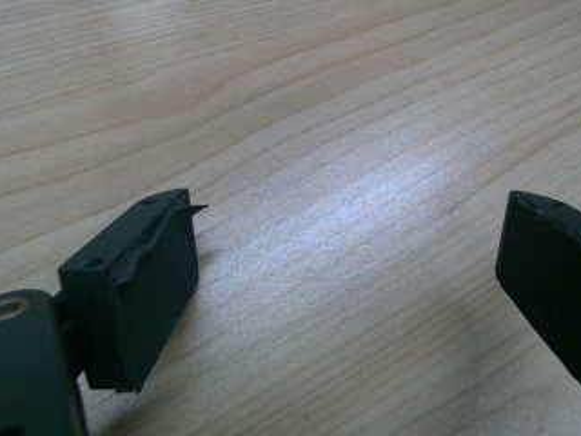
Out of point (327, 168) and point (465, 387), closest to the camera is point (465, 387).
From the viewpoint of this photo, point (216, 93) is 13.1 cm away.
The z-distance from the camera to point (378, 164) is 12.6 cm.
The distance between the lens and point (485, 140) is 13.5 cm.
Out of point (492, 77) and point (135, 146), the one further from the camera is point (492, 77).
